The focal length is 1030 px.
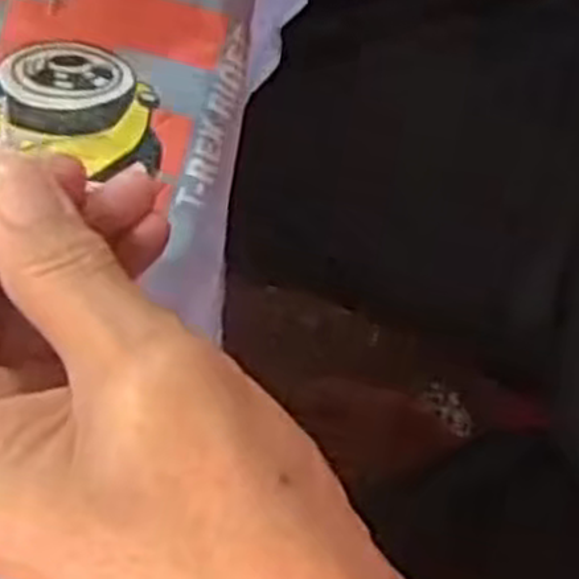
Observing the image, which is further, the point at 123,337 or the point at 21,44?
the point at 21,44

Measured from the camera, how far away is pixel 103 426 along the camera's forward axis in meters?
0.191

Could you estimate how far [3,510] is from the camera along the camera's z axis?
0.188 metres

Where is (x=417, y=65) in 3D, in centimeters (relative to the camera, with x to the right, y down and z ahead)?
(5.3, -9.3, 42.8)

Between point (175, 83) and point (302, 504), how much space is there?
14.0 centimetres

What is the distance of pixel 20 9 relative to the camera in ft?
0.959

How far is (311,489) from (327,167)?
240mm

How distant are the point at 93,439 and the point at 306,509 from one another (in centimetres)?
4.2

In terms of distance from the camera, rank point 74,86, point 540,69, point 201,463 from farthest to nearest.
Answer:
point 540,69, point 74,86, point 201,463

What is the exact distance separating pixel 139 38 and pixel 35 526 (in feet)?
0.511

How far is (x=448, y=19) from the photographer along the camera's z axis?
1.438 feet

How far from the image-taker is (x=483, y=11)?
17.27 inches

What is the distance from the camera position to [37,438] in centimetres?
19.3

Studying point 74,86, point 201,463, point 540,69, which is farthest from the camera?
point 540,69

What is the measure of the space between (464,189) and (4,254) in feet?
0.802

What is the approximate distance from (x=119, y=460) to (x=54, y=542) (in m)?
0.020

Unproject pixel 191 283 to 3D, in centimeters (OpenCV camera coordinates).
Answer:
(-2.8, -0.2, 29.2)

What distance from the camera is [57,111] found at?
28.8 centimetres

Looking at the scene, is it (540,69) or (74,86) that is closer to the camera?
(74,86)

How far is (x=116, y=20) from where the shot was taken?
29.3 centimetres

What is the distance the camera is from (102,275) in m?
0.210

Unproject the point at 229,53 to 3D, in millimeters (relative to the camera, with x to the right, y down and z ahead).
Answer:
(-17, -68, 293)
